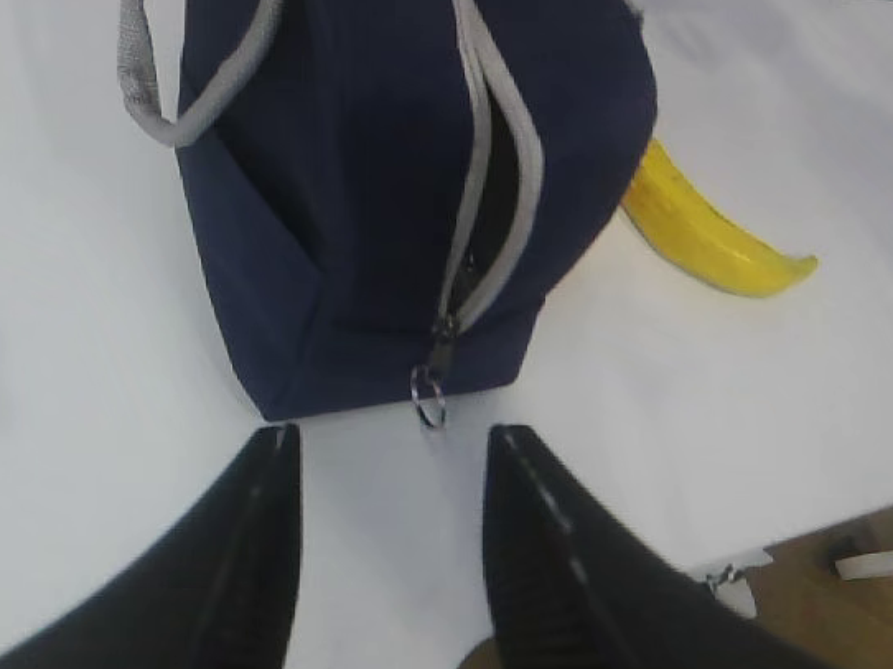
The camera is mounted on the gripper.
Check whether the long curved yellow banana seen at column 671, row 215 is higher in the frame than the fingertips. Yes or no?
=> yes
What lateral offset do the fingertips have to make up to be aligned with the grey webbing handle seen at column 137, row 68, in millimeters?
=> 107 mm left
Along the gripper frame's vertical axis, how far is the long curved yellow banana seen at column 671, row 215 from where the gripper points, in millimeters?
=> 63 mm down
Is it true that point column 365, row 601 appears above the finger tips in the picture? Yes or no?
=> no
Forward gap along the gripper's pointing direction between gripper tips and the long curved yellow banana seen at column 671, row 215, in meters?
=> 0.343 m
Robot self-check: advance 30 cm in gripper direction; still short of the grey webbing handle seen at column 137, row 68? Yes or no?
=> no
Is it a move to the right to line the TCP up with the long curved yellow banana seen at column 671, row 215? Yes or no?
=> yes
